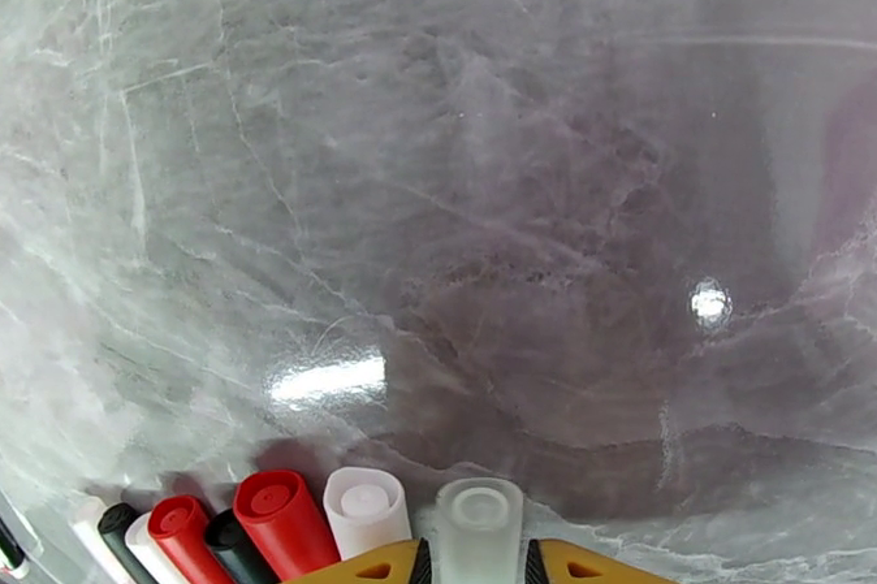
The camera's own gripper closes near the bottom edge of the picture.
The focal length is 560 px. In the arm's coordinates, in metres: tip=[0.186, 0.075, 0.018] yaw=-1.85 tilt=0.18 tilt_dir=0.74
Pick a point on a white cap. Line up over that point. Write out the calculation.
White cap: pixel (364, 500)
Going straight down, the gripper lands at: (491, 547)
Gap right in the image: about -0.023 m
Gap up in the image: about 0.009 m
Image right, in the arm's axes = (cos(yaw), sin(yaw)) = (cos(-1.85), sin(-1.85)) = (-0.276, -0.961)
Image up, in the arm's axes = (-sin(yaw), cos(yaw)) = (0.961, -0.276)
Move = gap right * image right + gap up * image up = -0.023 * (-0.276, -0.961) + 0.009 * (0.961, -0.276) = (0.015, 0.020) m
Target = tip + move = (0.186, 0.075) + (0.015, 0.020) = (0.201, 0.095) m
Length of the move = sqrt(0.015^2 + 0.020^2) = 0.025 m
Lined up before moving (within 0.02 m)? 0.025 >= 0.02, so no
